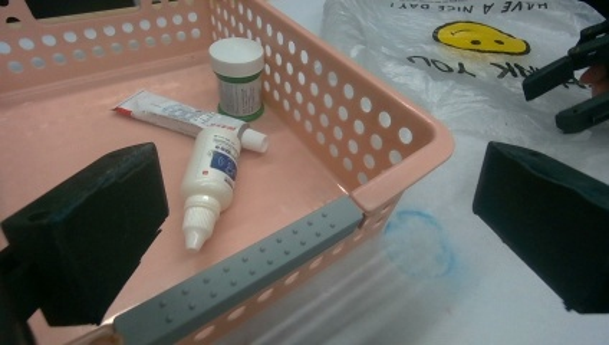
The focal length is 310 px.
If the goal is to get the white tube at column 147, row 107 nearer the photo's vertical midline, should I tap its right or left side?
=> Left
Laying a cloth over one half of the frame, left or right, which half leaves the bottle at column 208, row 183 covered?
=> Left
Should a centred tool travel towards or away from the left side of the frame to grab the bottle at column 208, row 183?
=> Towards
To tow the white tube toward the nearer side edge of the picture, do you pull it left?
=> Yes
